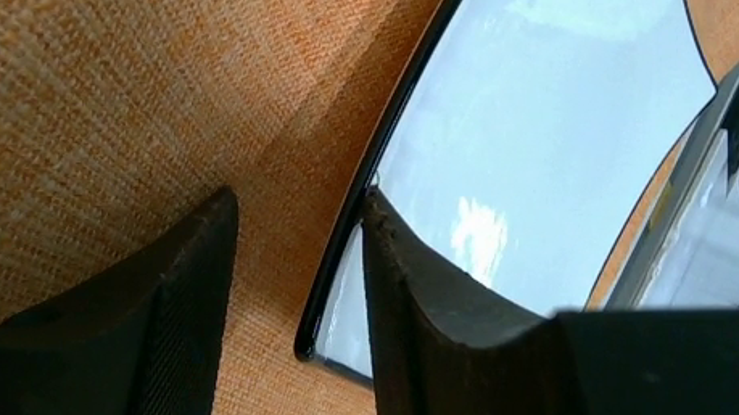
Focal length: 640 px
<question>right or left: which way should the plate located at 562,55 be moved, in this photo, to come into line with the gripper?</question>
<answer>left</answer>
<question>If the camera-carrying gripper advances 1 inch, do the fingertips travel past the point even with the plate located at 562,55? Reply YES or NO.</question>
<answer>NO</answer>
